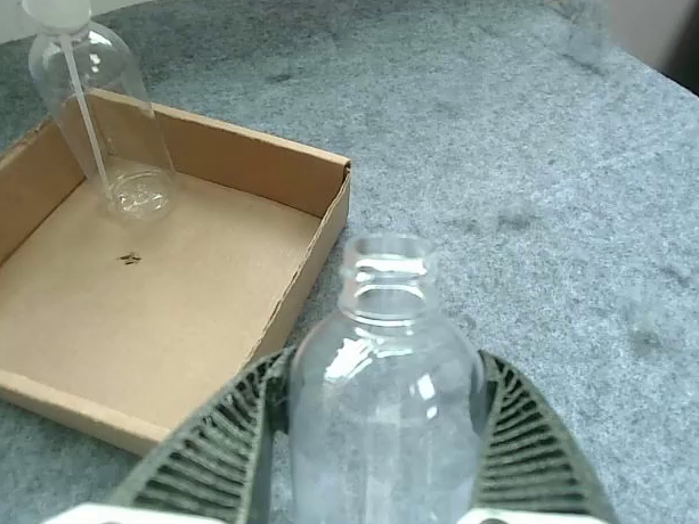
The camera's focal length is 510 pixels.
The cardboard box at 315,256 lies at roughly 238 millimeters from the camera.
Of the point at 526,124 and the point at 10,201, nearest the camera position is the point at 10,201.
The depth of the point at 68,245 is 269 millimeters.
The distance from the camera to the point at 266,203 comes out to 289 millimeters.
